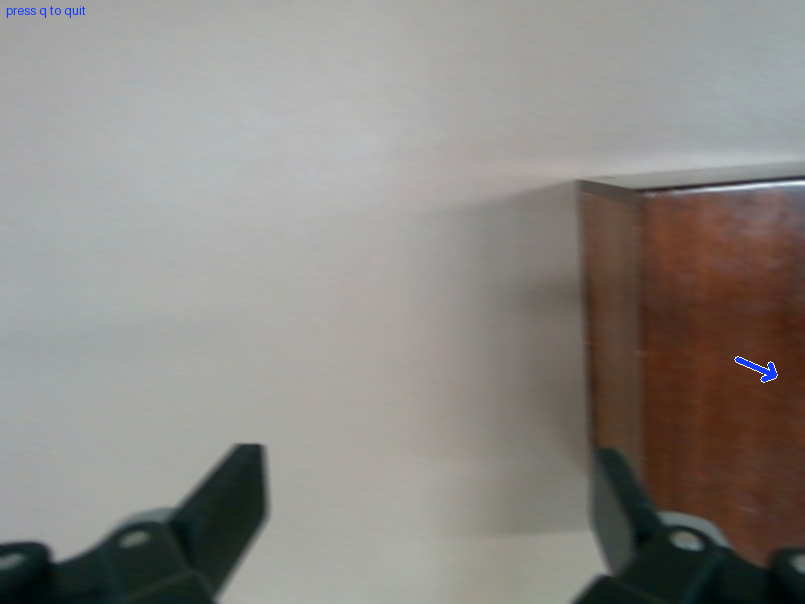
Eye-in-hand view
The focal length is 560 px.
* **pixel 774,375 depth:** 386 millimeters
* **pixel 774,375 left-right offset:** 228 millimeters right
